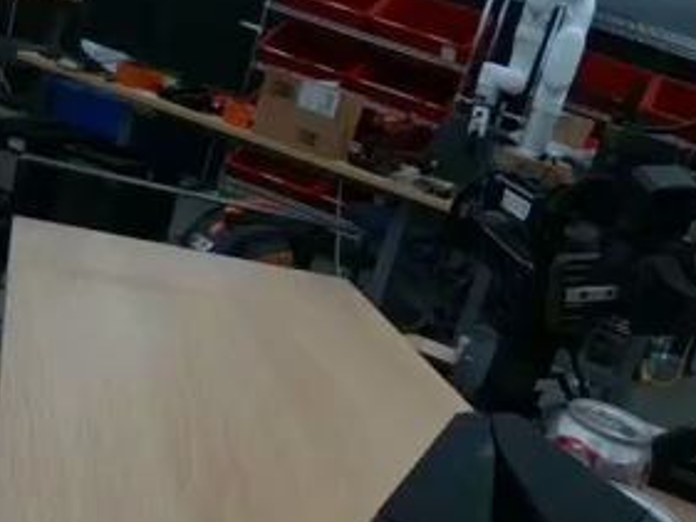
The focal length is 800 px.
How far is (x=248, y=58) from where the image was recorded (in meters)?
4.512

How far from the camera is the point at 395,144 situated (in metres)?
3.137

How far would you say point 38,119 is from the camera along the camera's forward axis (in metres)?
3.052

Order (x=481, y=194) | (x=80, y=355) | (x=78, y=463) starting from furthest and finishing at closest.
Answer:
(x=481, y=194)
(x=80, y=355)
(x=78, y=463)

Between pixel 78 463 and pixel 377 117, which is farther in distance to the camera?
pixel 377 117

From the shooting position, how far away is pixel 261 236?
96.77 inches

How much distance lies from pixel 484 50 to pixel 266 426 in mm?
4308

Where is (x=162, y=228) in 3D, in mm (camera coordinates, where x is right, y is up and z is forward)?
(-702, 118, 3154)

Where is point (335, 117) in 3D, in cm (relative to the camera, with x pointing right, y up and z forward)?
(-3.7, 50.5, 290.1)

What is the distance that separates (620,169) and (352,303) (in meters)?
0.283

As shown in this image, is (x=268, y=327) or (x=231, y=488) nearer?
(x=231, y=488)

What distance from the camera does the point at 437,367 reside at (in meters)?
0.824

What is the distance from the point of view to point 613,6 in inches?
186.96

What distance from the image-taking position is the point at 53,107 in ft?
10.844

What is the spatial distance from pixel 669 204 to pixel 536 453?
541 mm

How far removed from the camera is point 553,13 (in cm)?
255.2

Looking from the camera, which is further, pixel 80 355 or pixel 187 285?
pixel 187 285

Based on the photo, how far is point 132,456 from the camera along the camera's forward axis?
247 mm

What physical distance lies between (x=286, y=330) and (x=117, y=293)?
8.0cm

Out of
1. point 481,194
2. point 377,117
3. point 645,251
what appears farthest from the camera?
point 377,117

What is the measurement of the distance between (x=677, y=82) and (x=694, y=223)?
404.1cm

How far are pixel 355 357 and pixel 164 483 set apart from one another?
16.5cm

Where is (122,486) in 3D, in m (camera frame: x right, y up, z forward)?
(-0.063, -0.064, 0.229)
